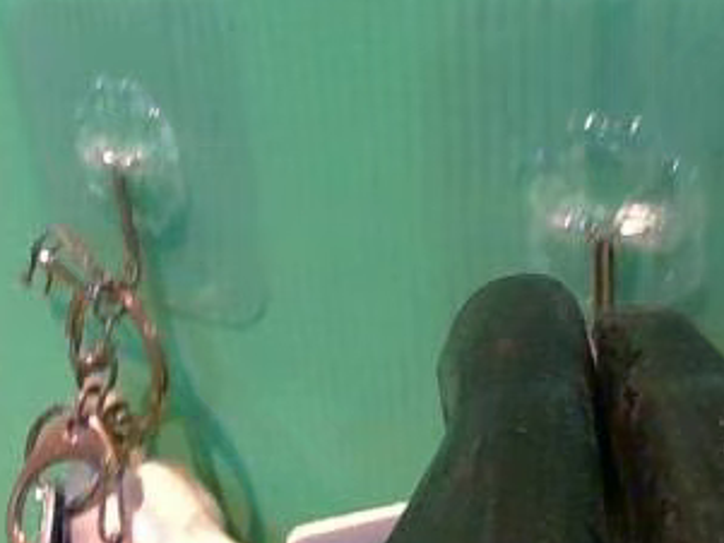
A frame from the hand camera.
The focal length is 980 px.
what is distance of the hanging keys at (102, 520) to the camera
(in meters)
0.202 meters

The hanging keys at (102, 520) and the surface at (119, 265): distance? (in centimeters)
5.1 centimeters

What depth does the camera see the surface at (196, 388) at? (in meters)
0.198 meters

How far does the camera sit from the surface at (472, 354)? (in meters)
0.088 meters

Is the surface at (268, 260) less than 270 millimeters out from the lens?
yes

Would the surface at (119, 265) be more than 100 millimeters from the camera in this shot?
yes

